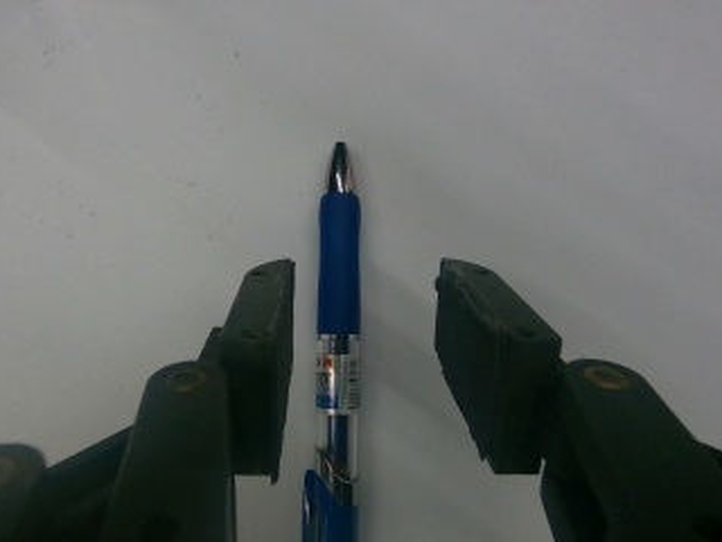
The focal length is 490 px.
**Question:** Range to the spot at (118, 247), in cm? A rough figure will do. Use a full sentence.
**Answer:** Seen from the camera, the spot at (118, 247) lies at a depth of 14 cm.

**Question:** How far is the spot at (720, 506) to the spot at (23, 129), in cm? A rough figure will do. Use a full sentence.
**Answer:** Between the spot at (720, 506) and the spot at (23, 129), the distance is 18 cm.

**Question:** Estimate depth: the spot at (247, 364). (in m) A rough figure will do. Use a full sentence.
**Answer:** The range from the camera to the spot at (247, 364) is 0.07 m.

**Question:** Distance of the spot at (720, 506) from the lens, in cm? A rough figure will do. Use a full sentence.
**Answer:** The camera is separated from the spot at (720, 506) by 5 cm.

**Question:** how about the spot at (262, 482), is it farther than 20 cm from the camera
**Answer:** No

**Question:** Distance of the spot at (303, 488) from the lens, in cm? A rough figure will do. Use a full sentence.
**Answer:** Seen from the camera, the spot at (303, 488) lies at a depth of 13 cm.

